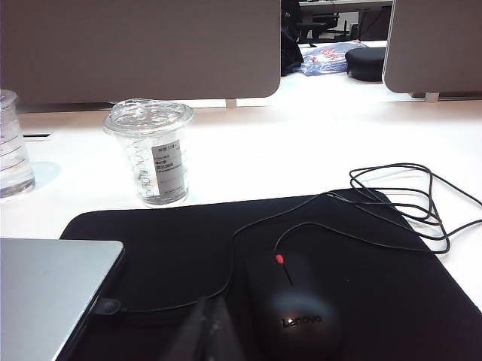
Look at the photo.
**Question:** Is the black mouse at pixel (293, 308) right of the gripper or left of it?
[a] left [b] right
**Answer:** b

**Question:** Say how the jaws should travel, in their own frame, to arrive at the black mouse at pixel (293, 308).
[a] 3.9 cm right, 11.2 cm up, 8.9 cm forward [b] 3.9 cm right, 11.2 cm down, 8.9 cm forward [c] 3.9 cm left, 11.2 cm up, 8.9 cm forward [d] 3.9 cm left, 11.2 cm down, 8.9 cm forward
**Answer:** b

